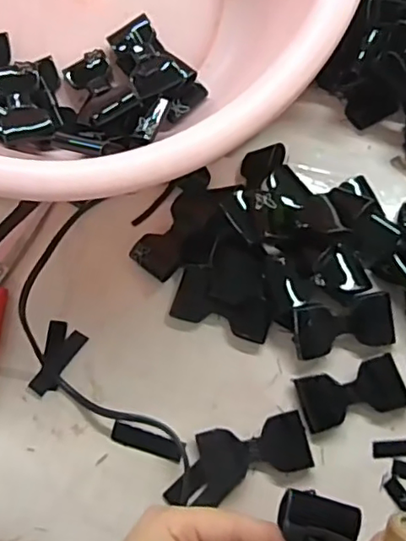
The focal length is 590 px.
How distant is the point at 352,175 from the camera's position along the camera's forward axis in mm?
435

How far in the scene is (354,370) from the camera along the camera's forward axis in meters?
0.386

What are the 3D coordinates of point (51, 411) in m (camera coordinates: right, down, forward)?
(-0.099, 0.090, 0.378)

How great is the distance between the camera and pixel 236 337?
399mm

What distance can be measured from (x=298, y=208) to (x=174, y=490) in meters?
0.198

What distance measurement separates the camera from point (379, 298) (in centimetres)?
39.5

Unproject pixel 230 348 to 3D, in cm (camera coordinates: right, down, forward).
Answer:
(1.7, 5.1, 39.7)

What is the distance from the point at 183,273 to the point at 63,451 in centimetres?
13.9

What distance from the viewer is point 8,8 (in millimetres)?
420

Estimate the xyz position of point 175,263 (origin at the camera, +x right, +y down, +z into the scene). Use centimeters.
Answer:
(-2.0, -0.5, 40.1)

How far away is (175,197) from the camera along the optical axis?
42.1 centimetres

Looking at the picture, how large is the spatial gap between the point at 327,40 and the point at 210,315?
186 millimetres

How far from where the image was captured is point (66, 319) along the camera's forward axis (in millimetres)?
401

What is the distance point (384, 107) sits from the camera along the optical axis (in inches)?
18.05

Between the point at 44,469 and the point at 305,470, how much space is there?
0.161 metres

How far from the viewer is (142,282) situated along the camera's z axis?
0.410 metres

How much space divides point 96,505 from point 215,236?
0.608 ft
